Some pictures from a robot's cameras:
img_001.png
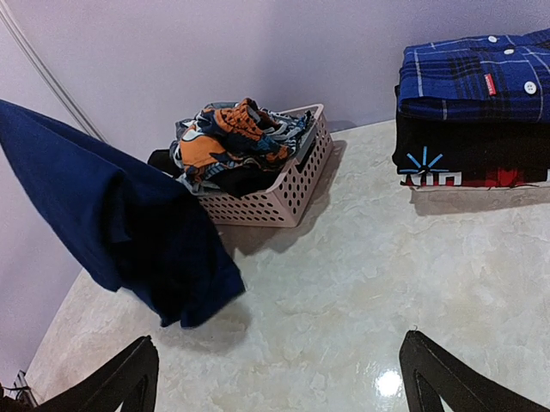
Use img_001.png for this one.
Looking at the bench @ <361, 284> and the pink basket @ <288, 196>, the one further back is the pink basket.
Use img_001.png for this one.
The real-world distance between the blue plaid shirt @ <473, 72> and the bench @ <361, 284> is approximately twenty-five centimetres.
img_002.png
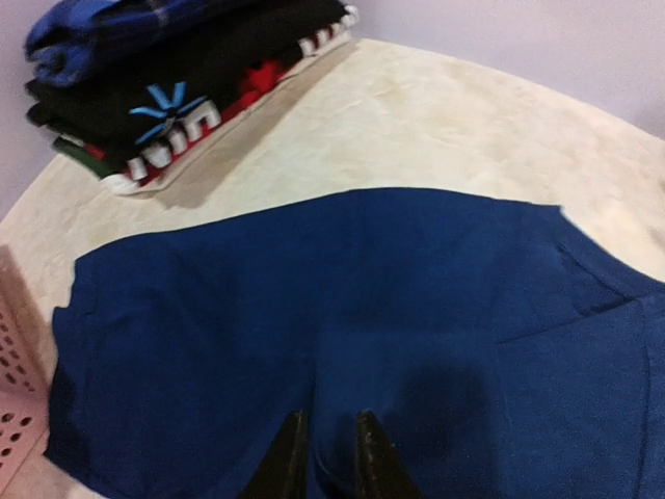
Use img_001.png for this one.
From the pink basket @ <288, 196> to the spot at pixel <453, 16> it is thirty-eight centimetres.
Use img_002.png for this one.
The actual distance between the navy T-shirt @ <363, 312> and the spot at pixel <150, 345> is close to twelve centimetres.
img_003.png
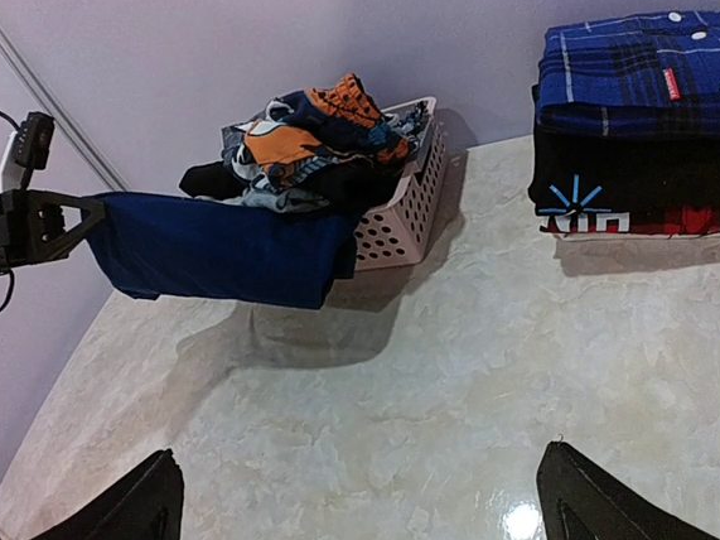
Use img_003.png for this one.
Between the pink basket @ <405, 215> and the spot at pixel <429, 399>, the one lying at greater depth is the pink basket @ <405, 215>.
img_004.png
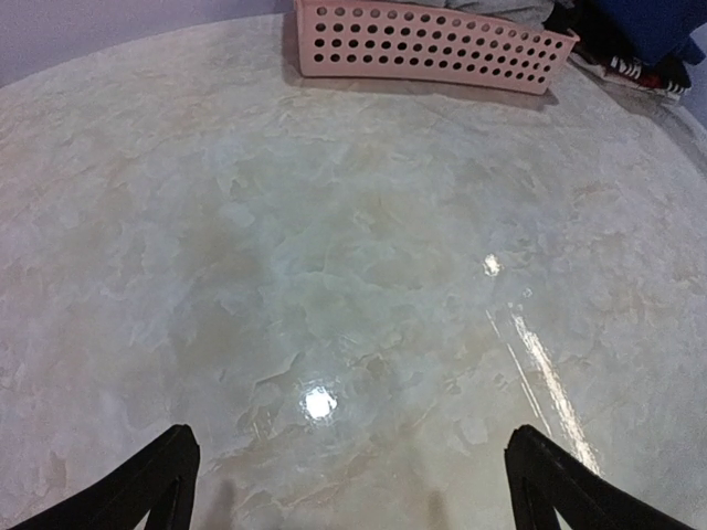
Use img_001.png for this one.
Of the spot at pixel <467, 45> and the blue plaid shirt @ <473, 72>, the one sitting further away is the spot at pixel <467, 45>.
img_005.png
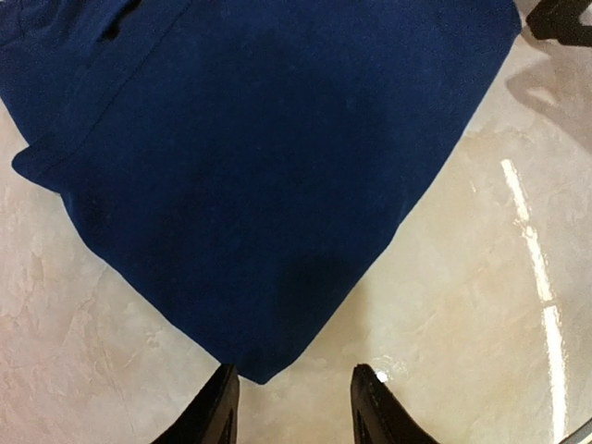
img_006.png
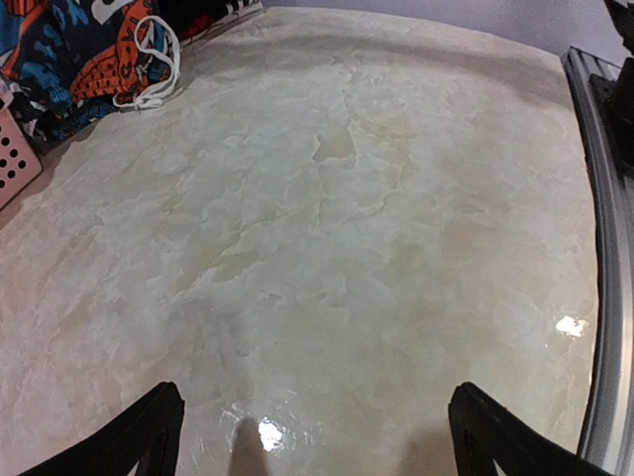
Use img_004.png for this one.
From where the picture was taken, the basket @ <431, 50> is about thirty-one centimetres away.
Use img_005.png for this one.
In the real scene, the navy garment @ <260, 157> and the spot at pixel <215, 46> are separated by six centimetres, point to point.
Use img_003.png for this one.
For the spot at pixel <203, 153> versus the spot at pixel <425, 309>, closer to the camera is the spot at pixel <425, 309>.
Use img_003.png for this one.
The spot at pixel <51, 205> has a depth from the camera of thirty-two centimetres.
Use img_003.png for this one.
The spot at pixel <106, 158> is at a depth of eighty-one centimetres.
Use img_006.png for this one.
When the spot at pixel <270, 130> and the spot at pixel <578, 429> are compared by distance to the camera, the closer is the spot at pixel <578, 429>.
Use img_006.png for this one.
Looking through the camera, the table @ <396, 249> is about eighteen centimetres away.
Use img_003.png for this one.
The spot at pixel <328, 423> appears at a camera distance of thirty-four centimetres.
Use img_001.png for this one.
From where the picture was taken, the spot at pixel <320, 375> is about twenty-five centimetres away.
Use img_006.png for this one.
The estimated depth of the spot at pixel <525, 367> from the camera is thirteen centimetres.
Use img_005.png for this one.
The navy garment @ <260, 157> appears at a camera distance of fourteen centimetres.
